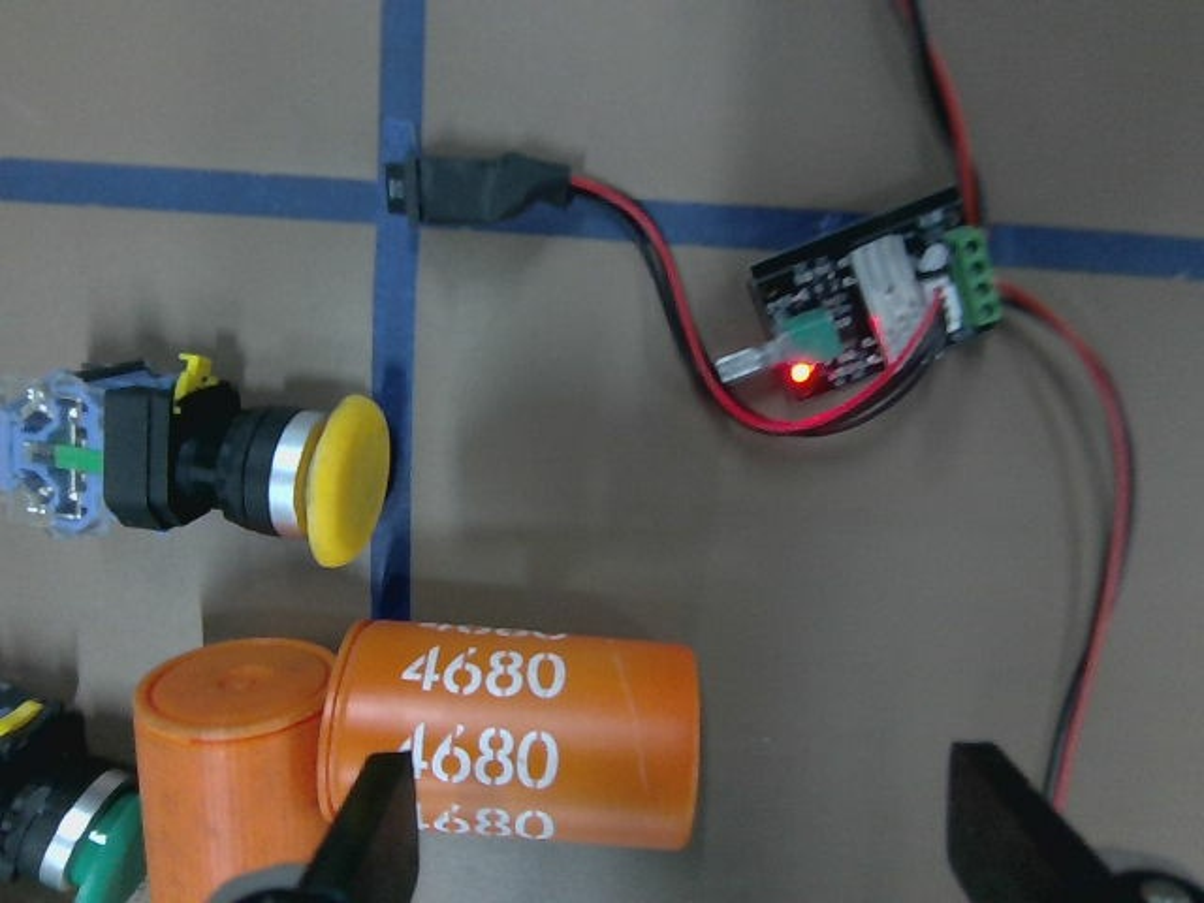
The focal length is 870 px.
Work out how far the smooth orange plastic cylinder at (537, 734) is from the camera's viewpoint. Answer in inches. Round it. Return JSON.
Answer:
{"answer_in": 7}
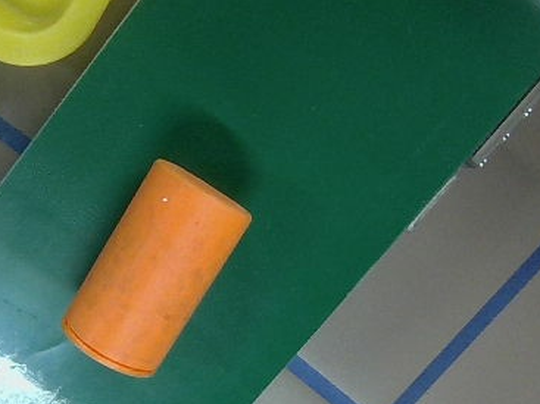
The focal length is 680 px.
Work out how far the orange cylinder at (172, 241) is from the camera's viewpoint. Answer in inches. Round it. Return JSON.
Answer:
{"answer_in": 11}
